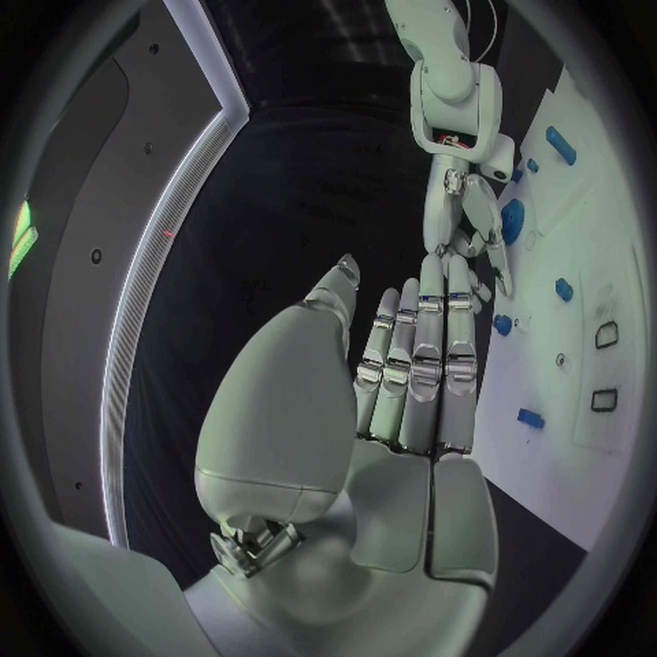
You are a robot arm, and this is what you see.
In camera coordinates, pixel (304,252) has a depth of 67 cm.
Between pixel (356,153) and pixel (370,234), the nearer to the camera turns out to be pixel (370,234).
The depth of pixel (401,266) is 59 cm.
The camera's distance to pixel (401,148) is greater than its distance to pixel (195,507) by 16 cm.
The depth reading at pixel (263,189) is 79 cm.
